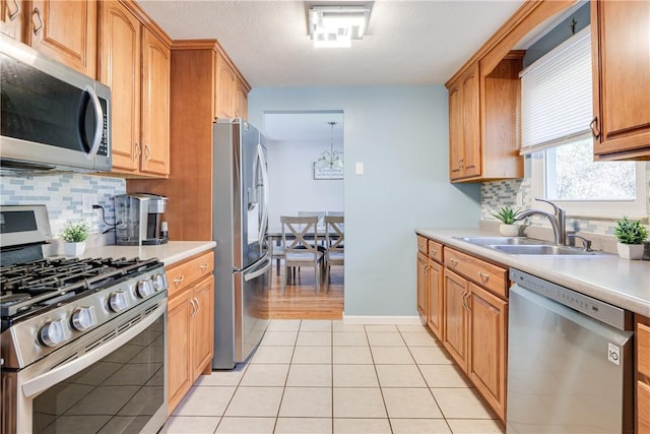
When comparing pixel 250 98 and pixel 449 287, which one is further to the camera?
pixel 250 98

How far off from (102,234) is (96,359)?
1.19 m

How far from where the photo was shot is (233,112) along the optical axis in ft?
9.12

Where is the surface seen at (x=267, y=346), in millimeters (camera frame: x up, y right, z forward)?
(-1008, -448, 2752)

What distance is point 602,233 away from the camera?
5.96 feet

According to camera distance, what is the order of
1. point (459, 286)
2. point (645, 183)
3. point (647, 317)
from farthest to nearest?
point (459, 286) → point (645, 183) → point (647, 317)

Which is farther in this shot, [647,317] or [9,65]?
[9,65]

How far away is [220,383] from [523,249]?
6.60 feet

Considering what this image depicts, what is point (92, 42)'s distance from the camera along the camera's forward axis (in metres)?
1.61

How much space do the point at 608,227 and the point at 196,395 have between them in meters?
2.41

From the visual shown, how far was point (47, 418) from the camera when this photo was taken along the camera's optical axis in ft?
3.15

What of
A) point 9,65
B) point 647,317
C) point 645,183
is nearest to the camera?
point 647,317

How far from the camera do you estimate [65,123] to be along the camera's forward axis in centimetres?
133

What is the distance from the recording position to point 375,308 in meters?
3.27

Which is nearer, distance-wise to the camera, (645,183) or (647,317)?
(647,317)

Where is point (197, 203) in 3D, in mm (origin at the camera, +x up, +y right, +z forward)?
(88, -847, 2340)

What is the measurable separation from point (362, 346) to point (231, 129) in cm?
187

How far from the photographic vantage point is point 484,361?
1.82 metres

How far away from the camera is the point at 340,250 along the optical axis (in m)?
4.43

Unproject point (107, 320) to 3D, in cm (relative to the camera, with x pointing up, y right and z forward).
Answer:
(-35, -73, 117)

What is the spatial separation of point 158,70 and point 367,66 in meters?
1.49

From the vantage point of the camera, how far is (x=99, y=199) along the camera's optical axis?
2.09 m

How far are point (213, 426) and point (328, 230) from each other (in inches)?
114
